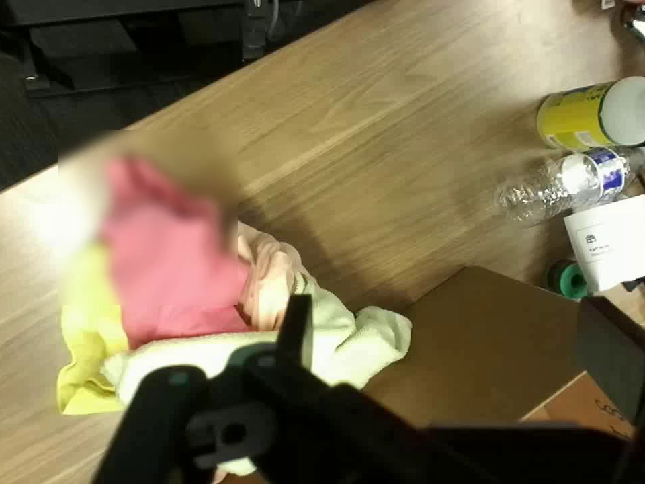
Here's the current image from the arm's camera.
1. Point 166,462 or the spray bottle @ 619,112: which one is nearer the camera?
I'd say point 166,462.
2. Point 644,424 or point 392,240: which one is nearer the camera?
I'd say point 644,424.
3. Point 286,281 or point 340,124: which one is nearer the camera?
I'd say point 286,281.
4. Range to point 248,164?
Point 248,164 sits about 54.2 centimeters away.
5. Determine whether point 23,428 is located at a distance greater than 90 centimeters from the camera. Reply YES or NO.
NO
